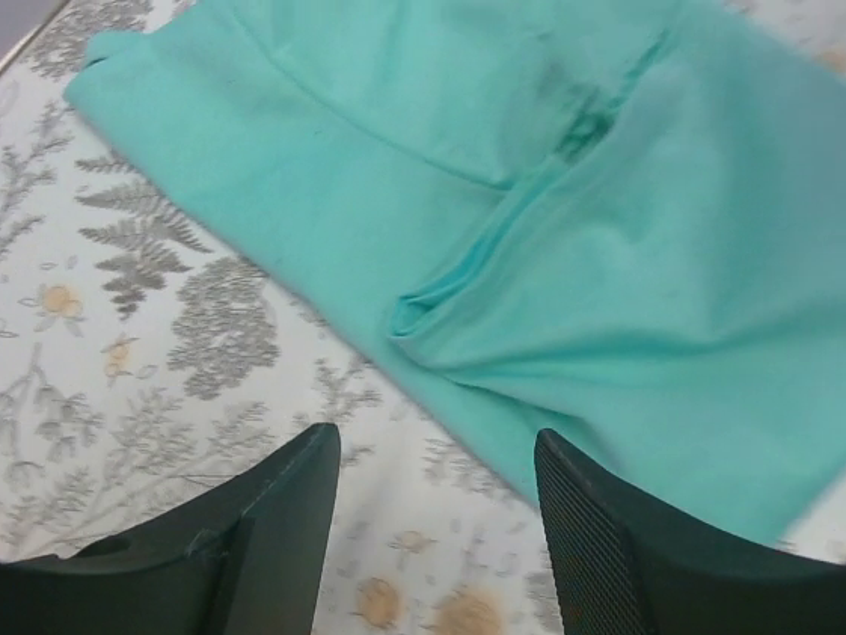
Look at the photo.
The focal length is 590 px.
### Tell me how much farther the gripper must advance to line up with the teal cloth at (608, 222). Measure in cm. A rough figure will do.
Still 15 centimetres.

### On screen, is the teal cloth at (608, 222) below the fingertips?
No.

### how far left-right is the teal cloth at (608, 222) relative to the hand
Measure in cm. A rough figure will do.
Best guess: 8 centimetres to the right.

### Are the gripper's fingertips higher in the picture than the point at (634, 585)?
Yes.

